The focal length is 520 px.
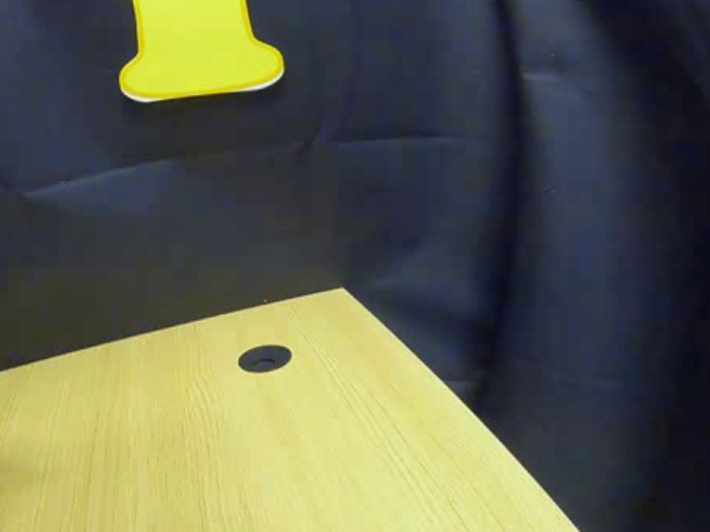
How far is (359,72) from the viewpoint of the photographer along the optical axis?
20.96 inches

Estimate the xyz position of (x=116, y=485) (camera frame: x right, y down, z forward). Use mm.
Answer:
(-172, 181, 312)

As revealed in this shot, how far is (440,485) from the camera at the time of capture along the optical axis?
0.304 m

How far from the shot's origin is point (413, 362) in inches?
18.03

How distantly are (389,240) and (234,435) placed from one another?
346mm

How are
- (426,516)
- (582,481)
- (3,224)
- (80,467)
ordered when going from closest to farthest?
1. (426,516)
2. (80,467)
3. (3,224)
4. (582,481)

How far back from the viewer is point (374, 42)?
52.6 cm

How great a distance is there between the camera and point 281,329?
552 millimetres

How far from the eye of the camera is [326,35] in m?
0.505

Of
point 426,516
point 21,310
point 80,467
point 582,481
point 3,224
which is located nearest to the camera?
point 426,516

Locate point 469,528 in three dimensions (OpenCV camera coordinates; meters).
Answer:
(0.079, 0.166, 0.265)

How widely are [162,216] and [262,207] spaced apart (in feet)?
0.359

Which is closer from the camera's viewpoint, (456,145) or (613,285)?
(613,285)

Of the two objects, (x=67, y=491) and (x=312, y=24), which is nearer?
(x=67, y=491)

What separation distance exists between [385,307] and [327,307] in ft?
0.282

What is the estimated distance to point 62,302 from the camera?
51.2 cm

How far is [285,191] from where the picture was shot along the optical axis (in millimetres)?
561

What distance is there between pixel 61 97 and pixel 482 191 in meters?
0.473

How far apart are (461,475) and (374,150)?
39.9 cm

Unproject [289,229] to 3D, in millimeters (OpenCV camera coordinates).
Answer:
(-72, -48, 586)

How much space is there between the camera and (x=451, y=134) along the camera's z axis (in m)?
0.587

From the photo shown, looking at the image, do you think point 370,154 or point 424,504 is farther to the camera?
point 370,154

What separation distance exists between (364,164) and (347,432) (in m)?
0.343
